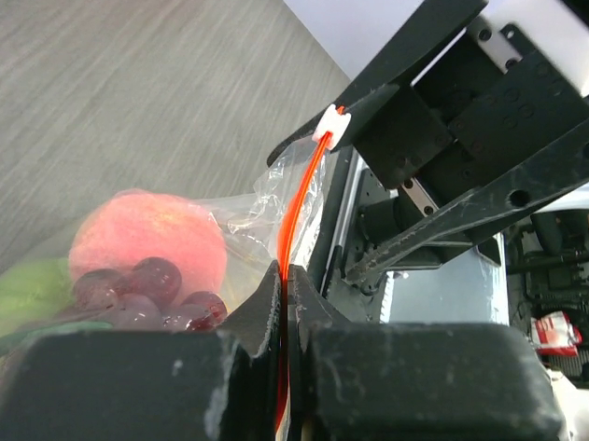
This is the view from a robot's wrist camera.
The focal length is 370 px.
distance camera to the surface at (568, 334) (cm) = 287.3
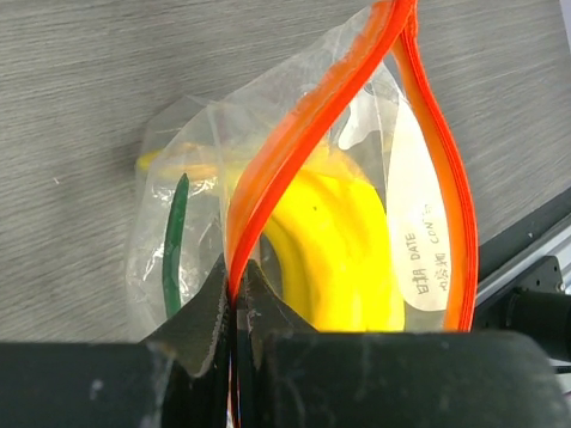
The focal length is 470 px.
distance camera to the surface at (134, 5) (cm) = 27.9
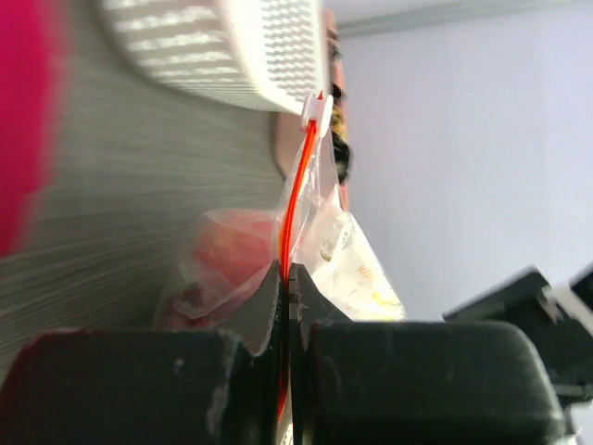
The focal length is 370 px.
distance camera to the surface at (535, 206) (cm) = 76.7
